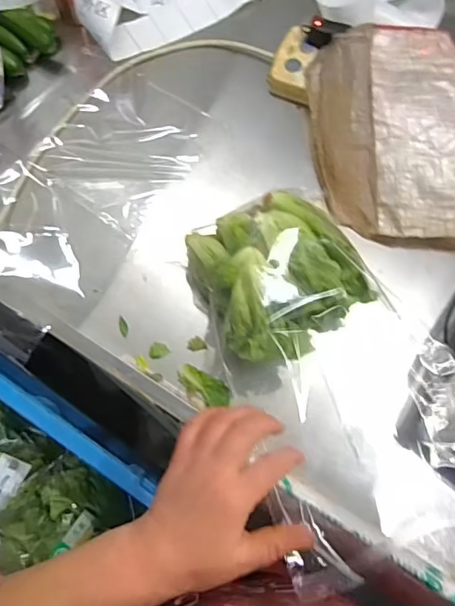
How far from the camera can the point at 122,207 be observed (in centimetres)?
59.6

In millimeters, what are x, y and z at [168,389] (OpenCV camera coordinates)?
(-64, 91, 527)

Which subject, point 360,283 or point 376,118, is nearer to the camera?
point 360,283

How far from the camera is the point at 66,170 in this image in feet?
1.97

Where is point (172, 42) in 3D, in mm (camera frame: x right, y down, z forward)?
(-76, -360, 644)

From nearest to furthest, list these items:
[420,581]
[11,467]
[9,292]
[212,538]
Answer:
[212,538], [420,581], [9,292], [11,467]

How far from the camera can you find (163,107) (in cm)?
62.5

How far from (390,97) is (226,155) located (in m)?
0.21

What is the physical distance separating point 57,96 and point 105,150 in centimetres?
10.3

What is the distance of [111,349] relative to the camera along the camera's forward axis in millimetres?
534

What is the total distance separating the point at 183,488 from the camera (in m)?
0.34

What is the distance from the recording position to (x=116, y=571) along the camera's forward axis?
1.080ft

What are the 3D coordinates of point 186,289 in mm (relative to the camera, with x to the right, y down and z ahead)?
(-49, -18, 583)

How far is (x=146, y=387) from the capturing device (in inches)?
20.40

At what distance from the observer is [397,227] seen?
57.3 centimetres

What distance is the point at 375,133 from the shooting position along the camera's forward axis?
1.878 feet

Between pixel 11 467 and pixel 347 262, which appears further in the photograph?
pixel 11 467

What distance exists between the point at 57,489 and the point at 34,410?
0.12 m

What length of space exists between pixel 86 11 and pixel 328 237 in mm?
432

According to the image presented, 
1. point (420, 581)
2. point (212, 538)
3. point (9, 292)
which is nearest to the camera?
point (212, 538)

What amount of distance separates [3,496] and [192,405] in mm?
270

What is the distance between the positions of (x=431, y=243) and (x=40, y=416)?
1.606 ft
